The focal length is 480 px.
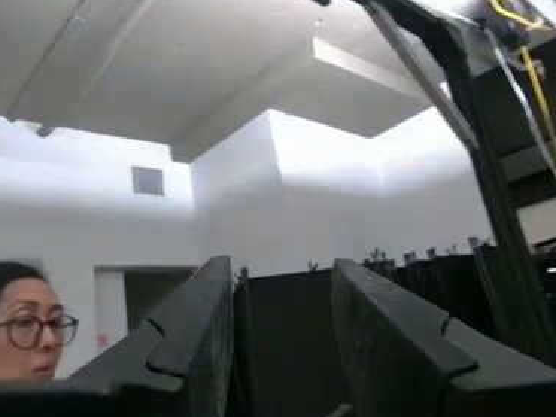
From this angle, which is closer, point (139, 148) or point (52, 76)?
point (52, 76)

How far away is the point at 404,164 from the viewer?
3.543 meters

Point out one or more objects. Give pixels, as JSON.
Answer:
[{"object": "person", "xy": [3, 319]}]

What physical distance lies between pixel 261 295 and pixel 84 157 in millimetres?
1800

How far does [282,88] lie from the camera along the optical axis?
130.85 inches

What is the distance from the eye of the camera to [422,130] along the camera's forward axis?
138.30 inches

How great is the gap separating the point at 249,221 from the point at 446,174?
1.379m

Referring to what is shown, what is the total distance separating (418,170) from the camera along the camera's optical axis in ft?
11.391

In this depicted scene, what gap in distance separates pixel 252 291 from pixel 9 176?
1822mm

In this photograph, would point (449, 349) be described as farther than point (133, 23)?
No

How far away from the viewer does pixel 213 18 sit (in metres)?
2.695

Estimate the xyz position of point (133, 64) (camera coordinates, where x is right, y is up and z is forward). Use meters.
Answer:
(-0.901, 0.896, 2.917)

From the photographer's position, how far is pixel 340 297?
3.83 inches

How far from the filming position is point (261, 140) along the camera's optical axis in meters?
3.496

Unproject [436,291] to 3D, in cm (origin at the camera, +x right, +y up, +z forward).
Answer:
(94.3, -49.4, 299.3)

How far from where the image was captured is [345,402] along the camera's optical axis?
2.508 meters

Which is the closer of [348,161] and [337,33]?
[337,33]

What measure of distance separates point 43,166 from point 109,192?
48.8 centimetres
